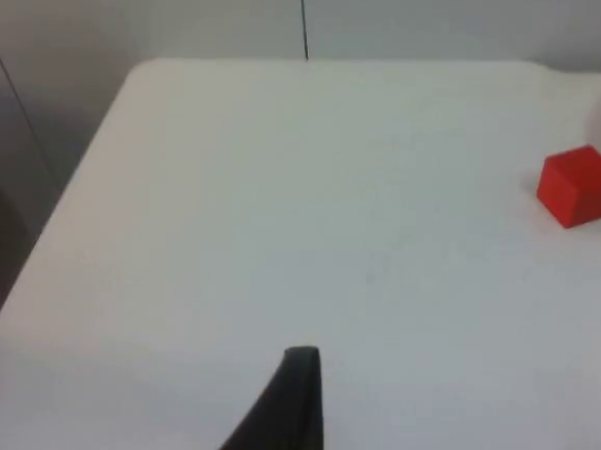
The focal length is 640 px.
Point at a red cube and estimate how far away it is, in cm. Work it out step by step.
Position in the image: (580, 184)
Opposite edges: (570, 151), (589, 220)
Size in the image = sqrt((589 - 570)^2 + (220 - 151)^2) = 72 px
Actual size ≈ 6.3 cm
Depth = focal length * actual size / size in the image = 640 * 6.3 / 72 = 56.0 cm
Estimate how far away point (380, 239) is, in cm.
56.5
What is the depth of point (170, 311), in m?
0.510
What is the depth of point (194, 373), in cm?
46.7
